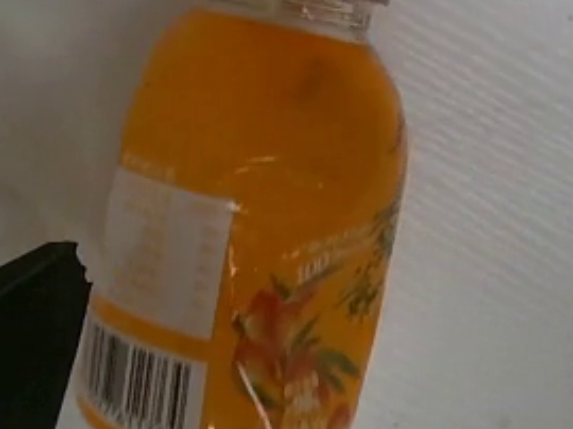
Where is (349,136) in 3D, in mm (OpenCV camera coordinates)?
(12, -15, 159)

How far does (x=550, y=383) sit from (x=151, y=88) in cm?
15.4

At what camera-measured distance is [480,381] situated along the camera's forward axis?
0.244m

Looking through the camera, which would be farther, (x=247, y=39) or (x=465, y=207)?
(x=465, y=207)

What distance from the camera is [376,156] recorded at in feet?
0.539

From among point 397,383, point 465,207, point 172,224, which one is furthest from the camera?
point 397,383

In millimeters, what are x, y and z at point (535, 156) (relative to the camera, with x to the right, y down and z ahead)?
(66, -15, 214)

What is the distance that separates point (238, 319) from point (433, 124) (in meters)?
0.081

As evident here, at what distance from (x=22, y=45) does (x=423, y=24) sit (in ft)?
0.311

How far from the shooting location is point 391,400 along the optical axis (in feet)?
0.807

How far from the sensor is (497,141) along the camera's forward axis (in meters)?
0.212

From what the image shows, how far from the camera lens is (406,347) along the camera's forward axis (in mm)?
238

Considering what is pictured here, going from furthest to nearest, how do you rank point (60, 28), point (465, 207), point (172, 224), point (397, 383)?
1. point (397, 383)
2. point (465, 207)
3. point (60, 28)
4. point (172, 224)

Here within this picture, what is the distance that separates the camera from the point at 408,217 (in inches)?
8.67

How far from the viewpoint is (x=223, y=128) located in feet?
0.501

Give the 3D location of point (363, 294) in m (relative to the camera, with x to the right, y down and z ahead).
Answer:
(0.016, 0.016, 0.174)

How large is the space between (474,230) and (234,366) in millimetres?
91

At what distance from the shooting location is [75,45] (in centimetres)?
19.8

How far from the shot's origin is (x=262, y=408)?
0.164m

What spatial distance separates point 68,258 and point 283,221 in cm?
3.8

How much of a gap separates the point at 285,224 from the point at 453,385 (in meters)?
0.113

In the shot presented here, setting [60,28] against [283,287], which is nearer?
[283,287]
